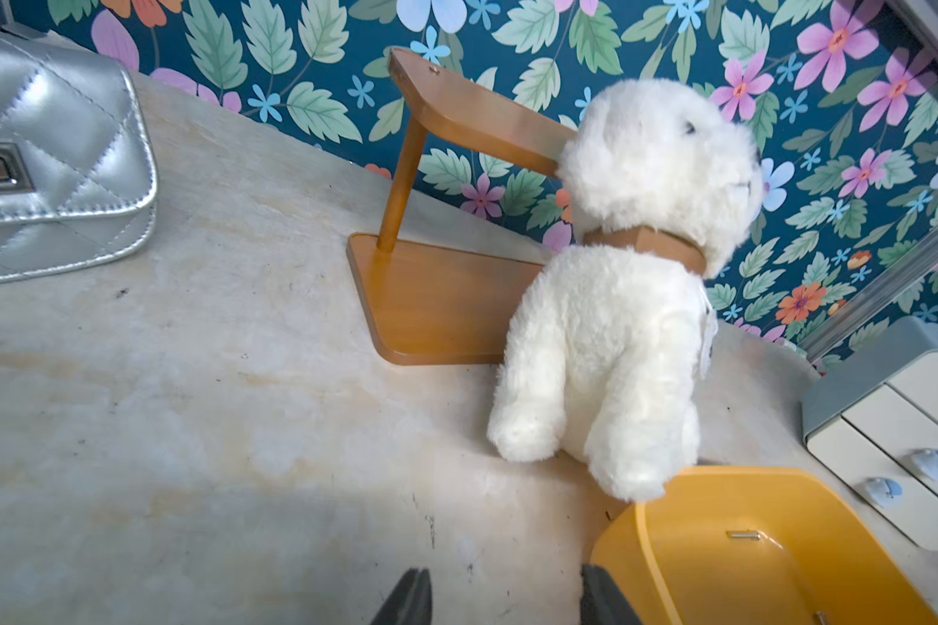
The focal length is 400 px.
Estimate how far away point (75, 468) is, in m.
0.163
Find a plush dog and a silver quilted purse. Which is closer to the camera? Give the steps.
Plush dog: at (612, 323), depth ≈ 22.5 cm
Silver quilted purse: at (55, 154), depth ≈ 18.6 cm
Comparison: 18.6 < 22.5
Closer to the camera: silver quilted purse
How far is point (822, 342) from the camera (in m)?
0.787
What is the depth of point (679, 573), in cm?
27.0
